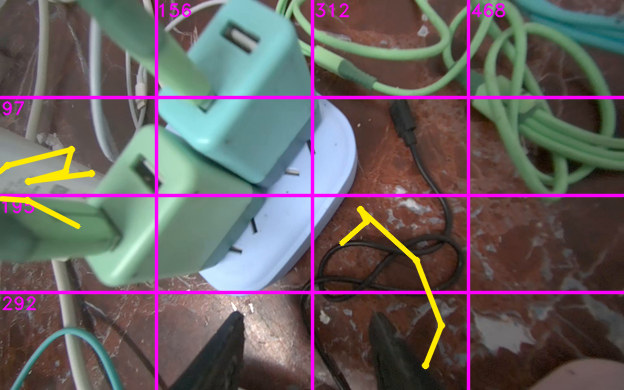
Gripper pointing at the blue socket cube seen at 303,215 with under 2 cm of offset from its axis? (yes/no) No.
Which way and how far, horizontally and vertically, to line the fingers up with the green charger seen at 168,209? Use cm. 3.4 cm to the left / 5.9 cm up.
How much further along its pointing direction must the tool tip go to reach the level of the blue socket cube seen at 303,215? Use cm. Approximately 1.9 cm.
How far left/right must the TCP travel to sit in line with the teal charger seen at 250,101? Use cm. 1.3 cm to the left.
